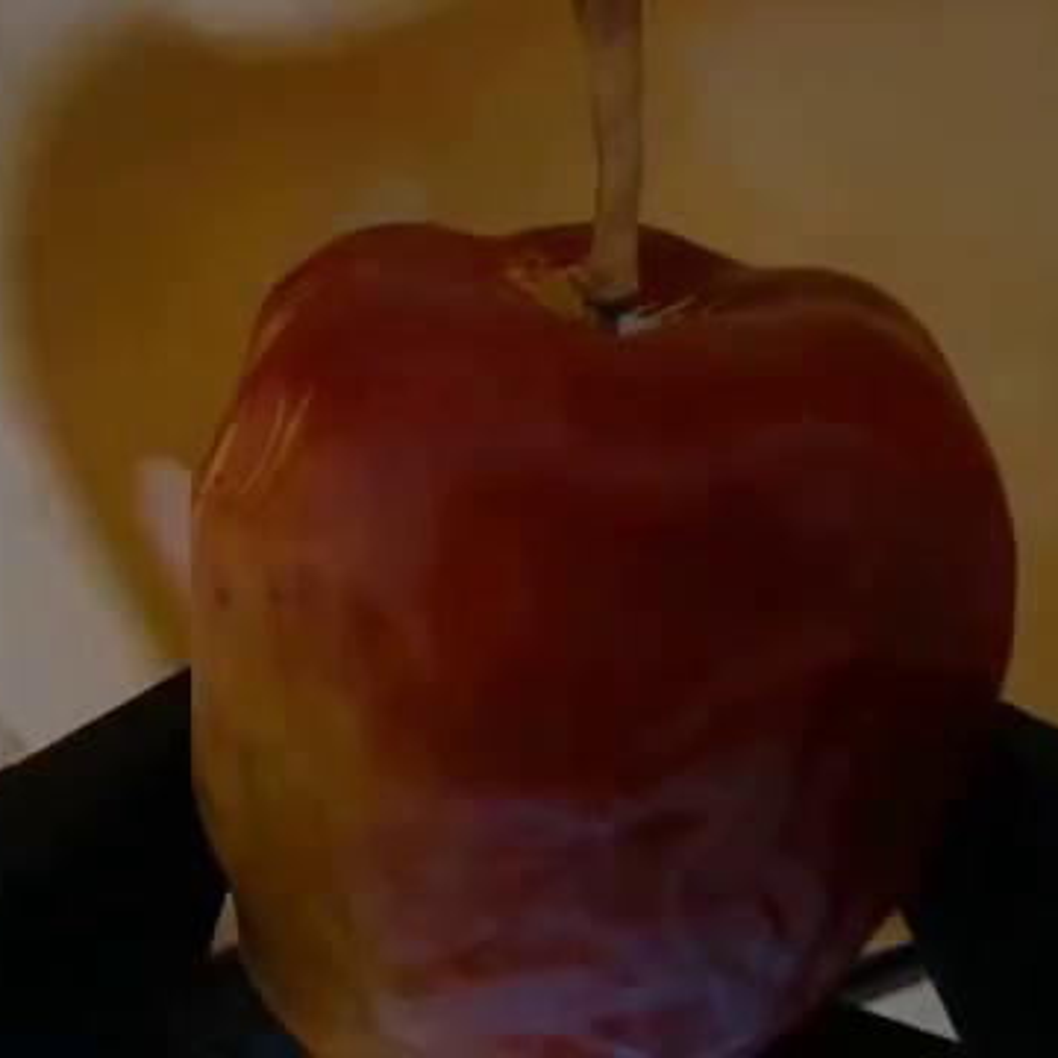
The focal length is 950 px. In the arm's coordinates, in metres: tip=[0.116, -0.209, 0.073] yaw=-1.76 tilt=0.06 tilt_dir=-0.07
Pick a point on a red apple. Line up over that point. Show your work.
Red apple: at (606, 636)
Going straight down, the gripper lands at: (567, 702)
Offset right in the image ~ -0.001 m
Offset up in the image ~ 0.025 m
Image right, in the arm's axes = (cos(yaw), sin(yaw)) = (cos(-1.76), sin(-1.76)) = (-0.188, -0.982)
Image up, in the arm's axes = (-sin(yaw), cos(yaw)) = (0.982, -0.188)
Move = offset right * image right + offset up * image up = -0.001 * (-0.188, -0.982) + 0.025 * (0.982, -0.188) = (0.025, -0.004) m
New position = tip + move = (0.116, -0.209) + (0.025, -0.004) = (0.141, -0.213) m
Distance to move = sqrt(0.025**2 + (-0.004)**2) = 0.025 m
Lined up before moving (within 0.02 m)? 0.025 >= 0.02, so no
